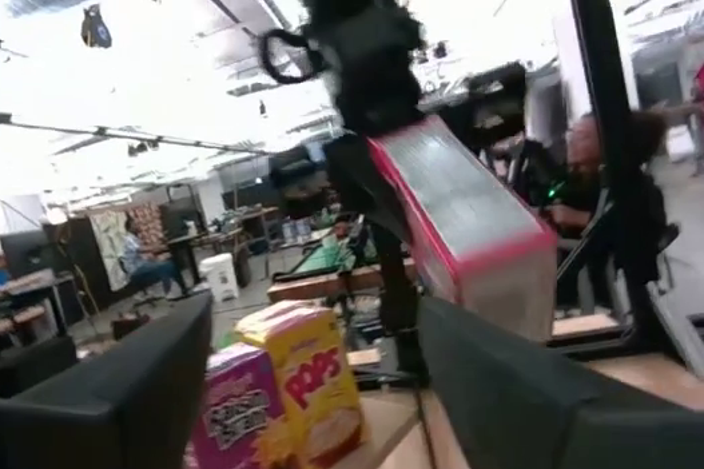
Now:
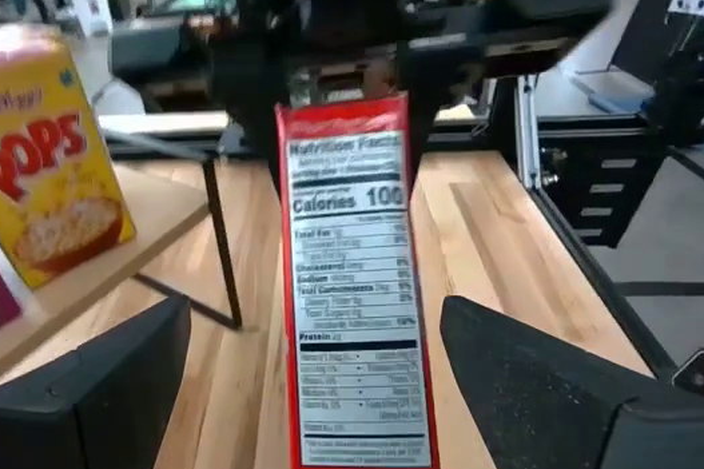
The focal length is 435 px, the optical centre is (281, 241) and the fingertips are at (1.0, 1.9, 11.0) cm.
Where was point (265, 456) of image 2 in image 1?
out of view
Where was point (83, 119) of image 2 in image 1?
[340, 351]
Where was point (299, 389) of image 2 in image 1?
out of view
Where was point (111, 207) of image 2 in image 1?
[355, 415]
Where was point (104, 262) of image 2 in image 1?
[351, 462]
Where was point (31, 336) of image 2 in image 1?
out of view
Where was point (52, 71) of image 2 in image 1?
[326, 323]
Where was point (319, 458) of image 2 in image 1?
out of view
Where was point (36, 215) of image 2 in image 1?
[313, 420]
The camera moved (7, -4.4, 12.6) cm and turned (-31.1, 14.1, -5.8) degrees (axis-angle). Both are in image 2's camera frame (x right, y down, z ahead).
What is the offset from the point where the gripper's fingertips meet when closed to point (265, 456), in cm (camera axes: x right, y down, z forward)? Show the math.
Match in image 1: out of view, so can't triangulate
Depth by eye ≈ 32.0 cm
Right of the camera = (x − centre x) × depth / focal length = (265 − 281) × 32.0 / 435 = -1.2 cm
Down from the camera = (y − centre y) × depth / focal length = (456 − 241) × 32.0 / 435 = 15.8 cm
Offset = (right, down, depth) − fingertips = (-1.2, 15.8, 32.0) − (1.0, 1.9, 11.0) = (-2.2, 13.9, 21.0) cm
Would closing now pinch that exact spot? no
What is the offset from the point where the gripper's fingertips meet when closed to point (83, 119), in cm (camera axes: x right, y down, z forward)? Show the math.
Match in image 1: (340, 351)
Lens distortion: small
Without the rotation = (340, 351) rotated by (31.1, -14.1, 5.8) degrees = (231, 108)
Parallax in x = 231 − 83 = 148 px
Pixels from centre = 231 − 281 = -50 px
Depth = (focal length × move right − pixels from centre × move ahead) / parallax = (435 × 7 − (-50) × 12.6) / 148 = (3045 − (-630)) / 148 = 3675 / 148 = 24.8 cm
Right of the camera = (x − centre x) × depth / focal length = (83 − 281) × 24.8 / 435 = -11.3 cm
Down from the camera = (y − centre y) × depth / focal length = (119 − 241) × 24.8 / 435 = -7.0 cm
Offset = (right, down, depth) − fingertips = (-11.3, -7.0, 24.8) − (1.0, 1.9, 11.0) = (-12.3, -8.9, 13.8) cm
Would closing now pinch that exact spot? no
